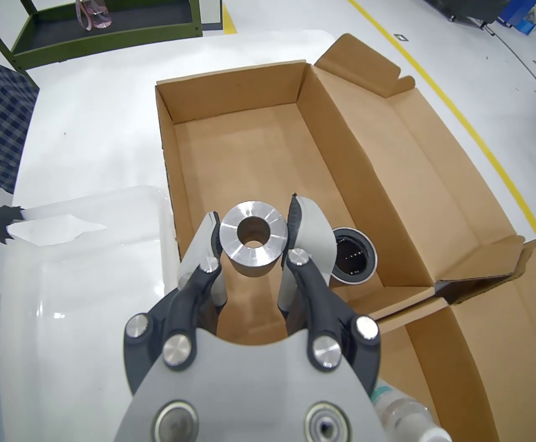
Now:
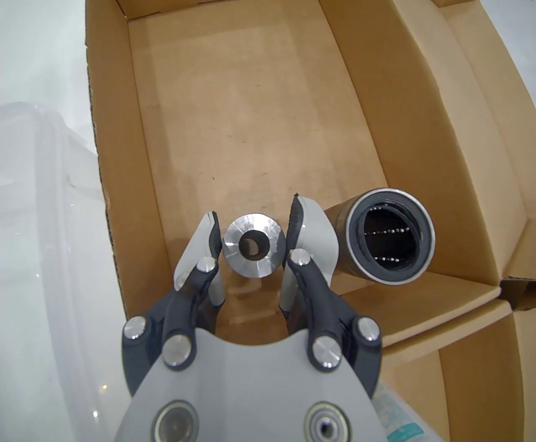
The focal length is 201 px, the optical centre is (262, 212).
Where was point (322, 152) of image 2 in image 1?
hidden
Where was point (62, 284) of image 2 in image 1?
[116, 308]
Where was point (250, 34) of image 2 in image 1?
[255, 132]
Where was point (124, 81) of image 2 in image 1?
[176, 165]
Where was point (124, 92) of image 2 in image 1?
[177, 172]
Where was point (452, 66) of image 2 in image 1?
[387, 147]
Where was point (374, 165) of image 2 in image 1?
[344, 213]
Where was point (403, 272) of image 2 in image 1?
[359, 276]
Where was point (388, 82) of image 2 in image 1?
[345, 161]
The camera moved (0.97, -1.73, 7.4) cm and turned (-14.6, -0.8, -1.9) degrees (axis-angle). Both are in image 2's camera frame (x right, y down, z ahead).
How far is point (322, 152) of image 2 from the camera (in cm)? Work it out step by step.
Match in image 1: hidden, so can't triangulate
Depth by eye: about 18.0 cm
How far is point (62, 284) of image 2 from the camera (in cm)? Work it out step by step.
Match in image 1: (116, 308)
Lens distortion: too large to triangulate
Depth by eye: about 15.8 cm
